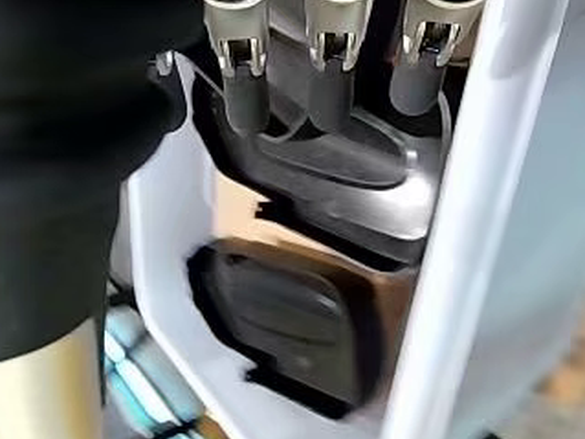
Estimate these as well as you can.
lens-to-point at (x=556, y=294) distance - 41 cm.
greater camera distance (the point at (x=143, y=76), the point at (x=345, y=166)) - The point at (x=345, y=166).
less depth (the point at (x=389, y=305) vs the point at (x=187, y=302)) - The point at (x=389, y=305).
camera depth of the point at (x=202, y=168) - 55 cm.
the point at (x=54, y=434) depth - 7 cm.
